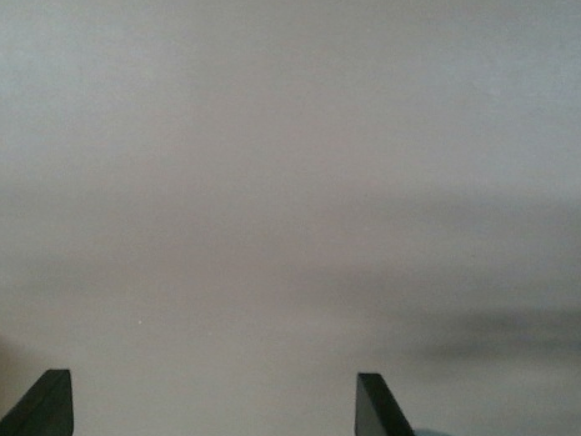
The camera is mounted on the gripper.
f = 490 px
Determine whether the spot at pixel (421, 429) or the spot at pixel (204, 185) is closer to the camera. Should be the spot at pixel (204, 185).
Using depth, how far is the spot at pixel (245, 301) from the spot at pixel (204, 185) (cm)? Estimated: 13.2 centimetres.
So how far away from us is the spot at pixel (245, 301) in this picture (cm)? 51.6 centimetres.
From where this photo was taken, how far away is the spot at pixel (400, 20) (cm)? I'd estimate 46.2 centimetres.
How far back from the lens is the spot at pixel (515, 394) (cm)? I'd say 56.0 centimetres.
